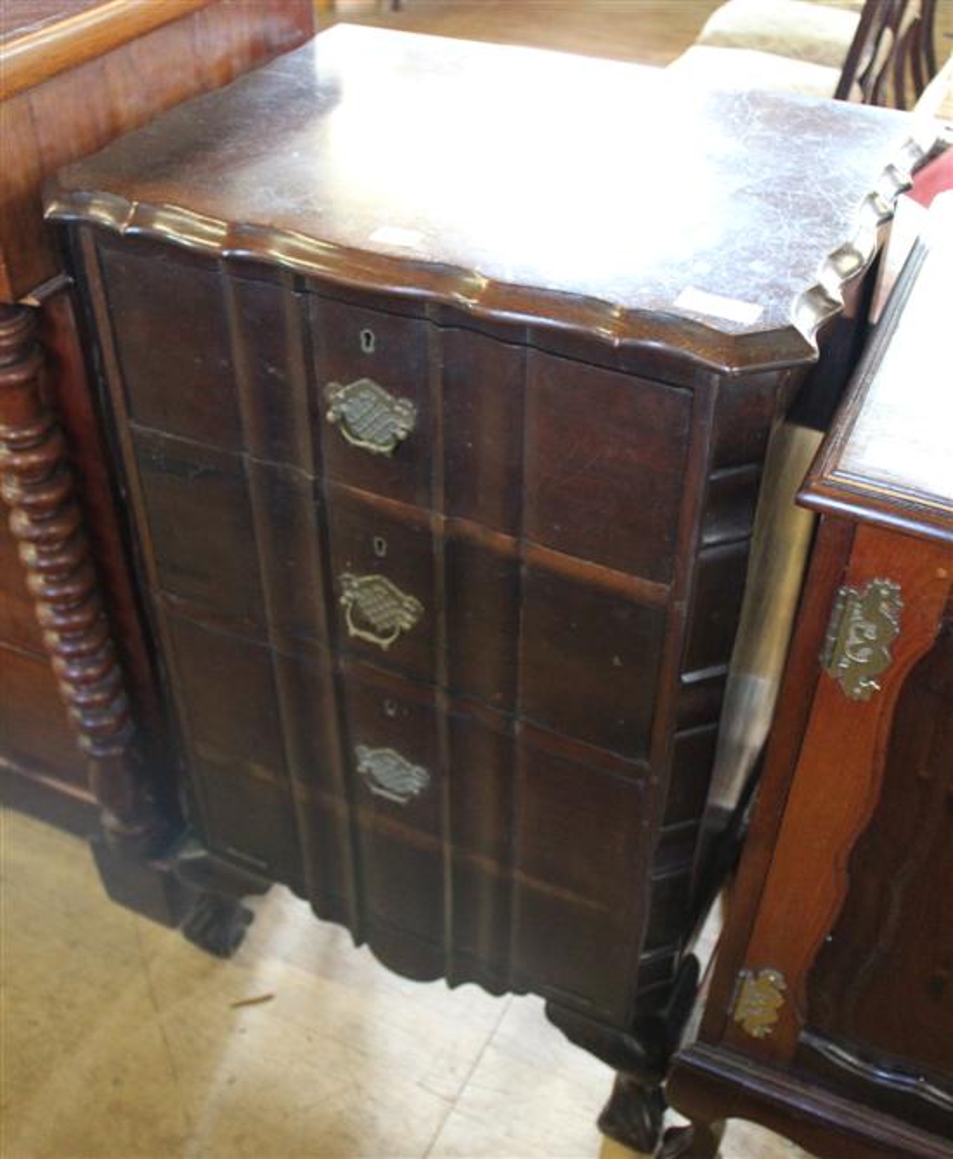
Query: Not the length, the width: how wide is the wooden cabinet located at (465, 479) in m? Digits only.
Result: 0.51
Query: will need to grip the brass hardware located at (862, 636), how wide is it
Use m. Digits only.
Result: 0.05
Query: Does the ball and claw foot located at (633, 1114) measure less than 0.12 m from side to side? (Y/N)
Result: Y
Query: What is the depth value of the scalloped wooden trim located at (517, 295) in m? Digits only.
Result: 1.36
